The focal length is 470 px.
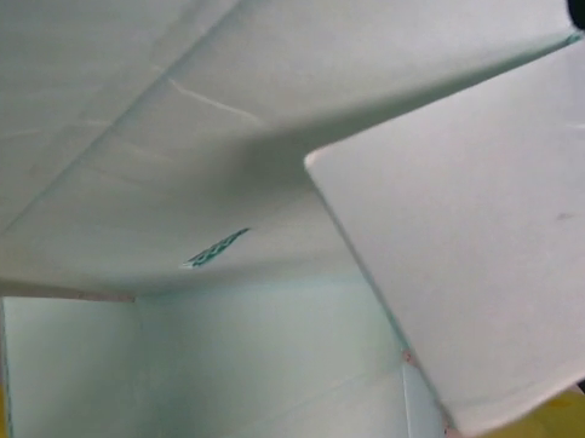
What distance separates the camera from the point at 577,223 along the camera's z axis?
5.5 cm

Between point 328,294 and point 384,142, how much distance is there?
120mm

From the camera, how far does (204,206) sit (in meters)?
0.078

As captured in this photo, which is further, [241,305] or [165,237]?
[241,305]

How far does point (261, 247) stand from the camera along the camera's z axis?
0.358 ft

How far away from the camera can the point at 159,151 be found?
0.193 feet

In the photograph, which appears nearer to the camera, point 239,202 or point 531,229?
point 531,229

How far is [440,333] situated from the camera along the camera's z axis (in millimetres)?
50

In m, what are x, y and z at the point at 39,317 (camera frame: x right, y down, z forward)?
(-0.042, 0.016, 0.076)

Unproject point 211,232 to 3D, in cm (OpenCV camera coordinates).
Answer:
(-1.6, 0.3, 9.1)

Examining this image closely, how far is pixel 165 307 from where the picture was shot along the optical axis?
0.116 metres

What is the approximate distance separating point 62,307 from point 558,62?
0.086 metres

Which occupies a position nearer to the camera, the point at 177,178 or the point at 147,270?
the point at 177,178

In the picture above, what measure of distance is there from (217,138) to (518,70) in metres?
0.041

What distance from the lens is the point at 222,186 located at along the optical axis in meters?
0.074

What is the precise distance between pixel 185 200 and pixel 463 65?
0.044 meters

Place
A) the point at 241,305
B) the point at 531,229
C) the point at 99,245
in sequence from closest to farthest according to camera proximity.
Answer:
the point at 531,229 → the point at 99,245 → the point at 241,305

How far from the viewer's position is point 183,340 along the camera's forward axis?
0.118m

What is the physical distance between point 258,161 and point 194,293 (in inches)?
2.56

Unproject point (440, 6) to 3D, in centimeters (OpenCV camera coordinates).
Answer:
(1.6, -2.3, 5.1)

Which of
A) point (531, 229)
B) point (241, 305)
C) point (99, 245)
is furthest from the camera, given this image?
point (241, 305)

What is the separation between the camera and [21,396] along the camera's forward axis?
0.229 feet
